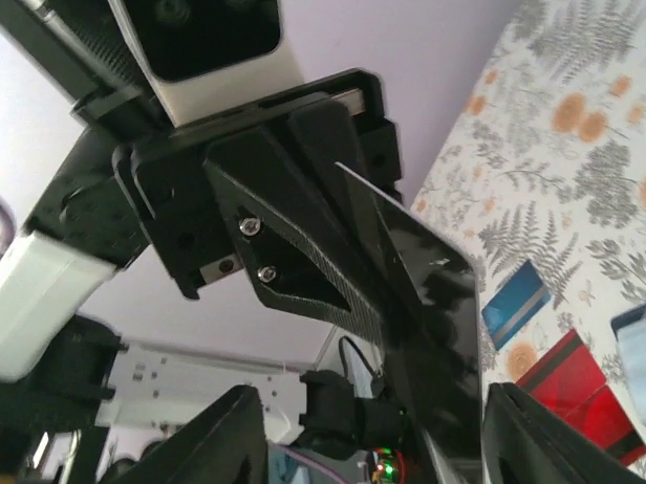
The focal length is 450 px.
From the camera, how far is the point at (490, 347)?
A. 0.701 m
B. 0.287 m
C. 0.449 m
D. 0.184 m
C
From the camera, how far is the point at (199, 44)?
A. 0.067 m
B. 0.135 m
B
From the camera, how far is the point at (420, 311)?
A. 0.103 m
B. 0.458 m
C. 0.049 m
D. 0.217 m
A
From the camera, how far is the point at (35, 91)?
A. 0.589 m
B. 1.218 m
A
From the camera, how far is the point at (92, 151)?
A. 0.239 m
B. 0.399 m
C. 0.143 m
A
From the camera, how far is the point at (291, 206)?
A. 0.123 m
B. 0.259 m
A
